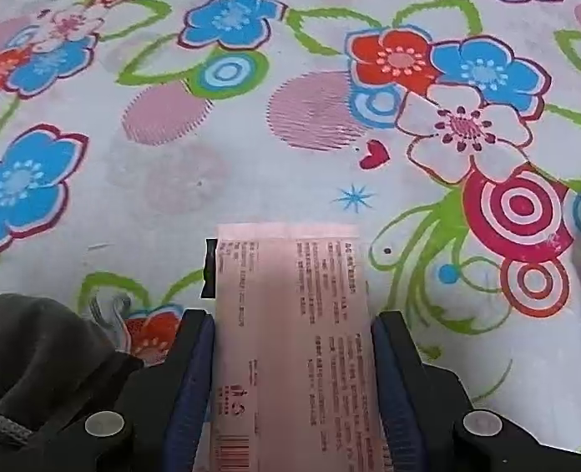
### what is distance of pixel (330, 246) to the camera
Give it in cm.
13.7 cm

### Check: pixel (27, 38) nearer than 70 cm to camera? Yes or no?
yes

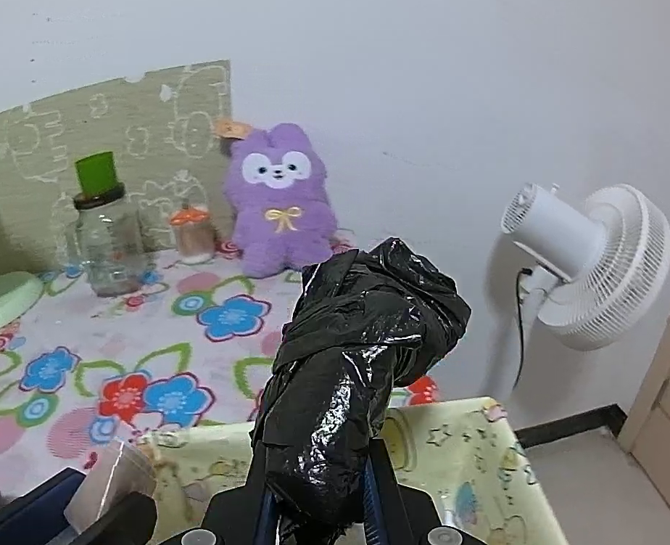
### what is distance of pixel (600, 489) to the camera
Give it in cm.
100.2 cm

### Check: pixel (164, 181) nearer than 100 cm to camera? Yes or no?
yes

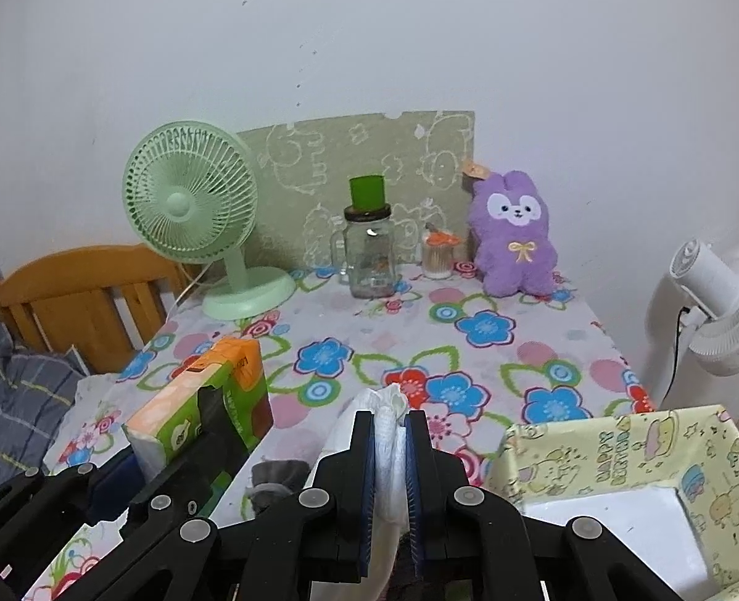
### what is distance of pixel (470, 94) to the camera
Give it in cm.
57.6 cm

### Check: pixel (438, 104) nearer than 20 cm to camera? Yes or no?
no

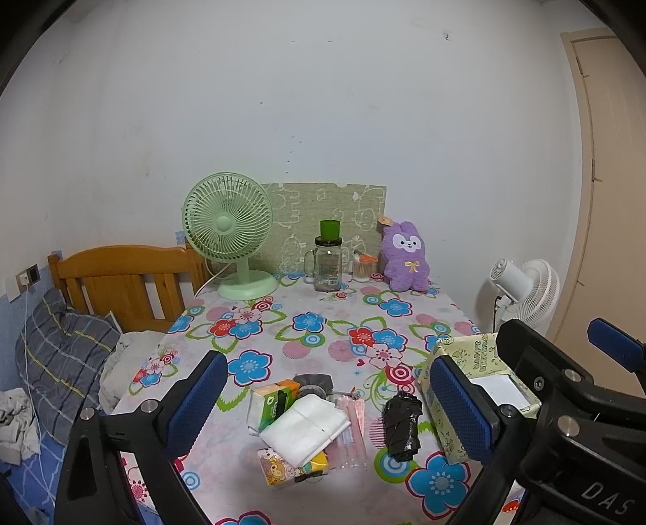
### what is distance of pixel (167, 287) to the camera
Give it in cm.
78.1 cm

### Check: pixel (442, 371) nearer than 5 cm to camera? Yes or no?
no

